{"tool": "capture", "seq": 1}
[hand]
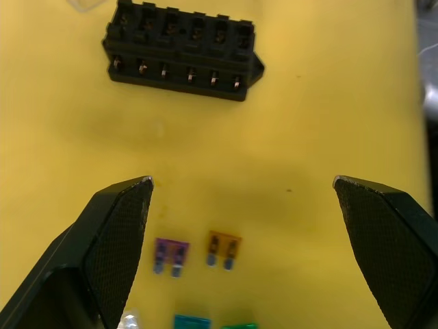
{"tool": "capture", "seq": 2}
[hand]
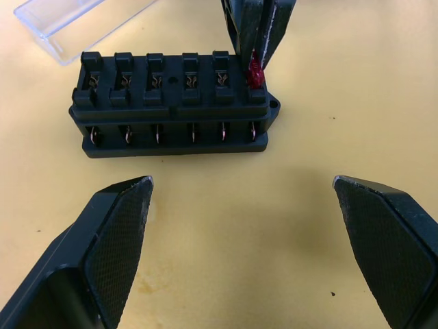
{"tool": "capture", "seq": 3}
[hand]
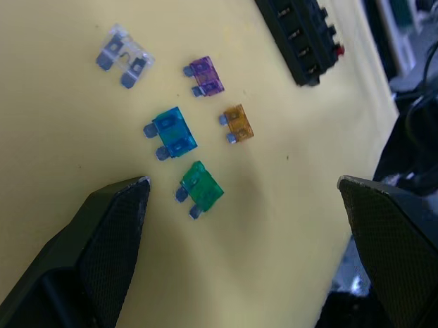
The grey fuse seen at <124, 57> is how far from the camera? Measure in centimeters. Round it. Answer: 10
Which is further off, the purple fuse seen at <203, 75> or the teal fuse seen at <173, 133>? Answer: purple fuse
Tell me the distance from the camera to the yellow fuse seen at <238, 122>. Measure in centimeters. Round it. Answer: 14
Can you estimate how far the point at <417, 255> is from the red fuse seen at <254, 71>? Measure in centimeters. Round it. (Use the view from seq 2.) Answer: 8
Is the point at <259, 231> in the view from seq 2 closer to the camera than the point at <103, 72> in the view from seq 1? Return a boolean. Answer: True
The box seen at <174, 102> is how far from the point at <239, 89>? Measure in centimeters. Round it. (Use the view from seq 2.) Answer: 3
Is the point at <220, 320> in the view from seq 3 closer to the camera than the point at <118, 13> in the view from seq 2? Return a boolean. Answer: True
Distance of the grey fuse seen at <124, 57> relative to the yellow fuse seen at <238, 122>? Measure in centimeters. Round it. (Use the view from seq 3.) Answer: 6
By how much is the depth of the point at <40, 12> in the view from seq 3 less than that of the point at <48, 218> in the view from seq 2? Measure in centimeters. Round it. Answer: 3
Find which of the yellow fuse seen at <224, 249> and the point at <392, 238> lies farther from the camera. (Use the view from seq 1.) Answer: yellow fuse seen at <224, 249>
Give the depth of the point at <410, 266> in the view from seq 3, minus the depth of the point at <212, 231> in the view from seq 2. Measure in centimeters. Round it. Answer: -5
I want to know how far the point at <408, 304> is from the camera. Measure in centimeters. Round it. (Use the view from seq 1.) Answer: 6
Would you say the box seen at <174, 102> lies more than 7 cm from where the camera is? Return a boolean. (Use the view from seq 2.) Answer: True
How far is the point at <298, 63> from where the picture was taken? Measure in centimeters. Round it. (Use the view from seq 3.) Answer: 21
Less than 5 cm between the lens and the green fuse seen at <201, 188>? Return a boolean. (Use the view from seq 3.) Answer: False
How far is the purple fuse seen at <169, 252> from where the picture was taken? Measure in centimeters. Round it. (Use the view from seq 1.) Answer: 13
